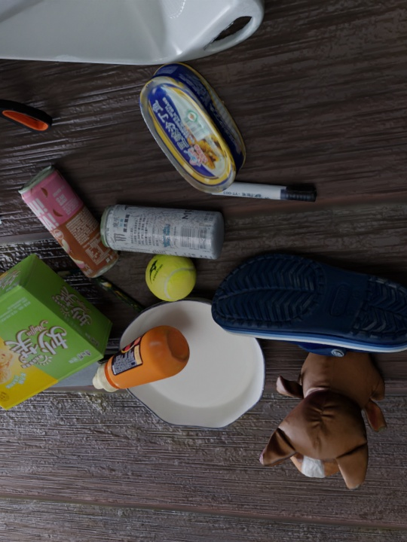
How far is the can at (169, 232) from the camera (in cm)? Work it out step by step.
Endpoints: (100, 225), (223, 236)
True span ≈ 15.3 cm
Apparent span = sqrt((223 - 100)^2 + (236 - 225)^2) = 123 px
Focal length ≈ 690 px
Depth = focal length * true span / apparent span = 690 * 15.3 / 123 = 85.8 cm
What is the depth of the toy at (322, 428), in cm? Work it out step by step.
Endpoints: (348, 352), (348, 489)
True span ≈ 16.9 cm
Apparent span = 489 - 352 = 137 px
Depth = focal length * true span / apparent span = 690 * 16.9 / 137 = 85.1 cm
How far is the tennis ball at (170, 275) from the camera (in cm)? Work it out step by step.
Endpoints: (145, 278), (196, 278)
True span ≈ 6.5 cm
Apparent span = 196 - 145 = 51 px
Depth = focal length * true span / apparent span = 690 * 6.5 / 51 = 87.9 cm
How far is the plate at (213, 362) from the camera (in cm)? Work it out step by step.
Endpoints: (119, 349), (262, 350)
True span ≈ 19.6 cm
Apparent span = sqrt((262 - 119)^2 + (350 - 349)^2) = 143 px
Depth = focal length * true span / apparent span = 690 * 19.6 / 143 = 94.6 cm
